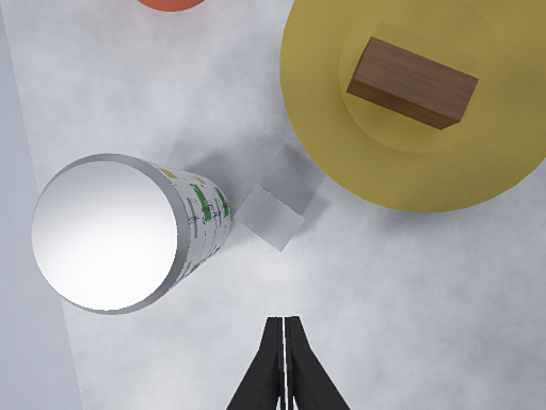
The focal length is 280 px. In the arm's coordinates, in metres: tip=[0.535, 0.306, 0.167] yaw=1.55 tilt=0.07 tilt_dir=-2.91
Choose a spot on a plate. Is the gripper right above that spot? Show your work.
Plate: at (403, 144)
Spot straight below the gripper: (283, 262)
Gap right in the image ~ 0.099 m
Gap up in the image ~ 0.092 m
Image right, in the arm's axes = (cos(yaw), sin(yaw)) = (cos(1.55), sin(1.55)) = (0.021, 1.000)
Image up, in the arm's axes = (-sin(yaw), cos(yaw)) = (-1.000, 0.021)
Move = gap right * image right + gap up * image up = 0.099 * (0.021, 1.000) + 0.092 * (-1.000, 0.021) = (-0.090, 0.101) m
Goal = tip + move = (0.535, 0.306) + (-0.090, 0.101) = (0.445, 0.407) m
Length of the move = sqrt((-0.090)**2 + 0.101**2) = 0.135 m
Lined up (within 0.02 m)? 0.135 >= 0.02, so no
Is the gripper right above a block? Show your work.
Block: at (269, 218)
Spot straight below the gripper: (283, 262)
Gap right in the image ~ -0.009 m
Gap up in the image ~ 0.040 m
Image right, in the arm's axes = (cos(yaw), sin(yaw)) = (cos(1.55), sin(1.55)) = (0.021, 1.000)
Image up, in the arm's axes = (-sin(yaw), cos(yaw)) = (-1.000, 0.021)
Move = gap right * image right + gap up * image up = -0.009 * (0.021, 1.000) + 0.040 * (-1.000, 0.021) = (-0.040, -0.008) m
Goal = tip + move = (0.535, 0.306) + (-0.040, -0.008) = (0.495, 0.298) m
Length of the move = sqrt((-0.040)**2 + (-0.008)**2) = 0.041 m
Lined up (within 0.02 m)? 0.041 >= 0.02, so no
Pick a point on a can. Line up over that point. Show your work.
Can: at (125, 231)
Spot straight below the gripper: (283, 262)
Gap right in the image ~ -0.068 m
Gap up in the image ~ 0.042 m
Image right, in the arm's axes = (cos(yaw), sin(yaw)) = (cos(1.55), sin(1.55)) = (0.021, 1.000)
Image up, in the arm's axes = (-sin(yaw), cos(yaw)) = (-1.000, 0.021)
Move = gap right * image right + gap up * image up = -0.068 * (0.021, 1.000) + 0.042 * (-1.000, 0.021) = (-0.043, -0.067) m
Goal = tip + move = (0.535, 0.306) + (-0.043, -0.067) = (0.492, 0.239) m
Length of the move = sqrt((-0.043)**2 + (-0.067)**2) = 0.080 m
Lined up already (within 0.02 m)? 0.080 >= 0.02, so no
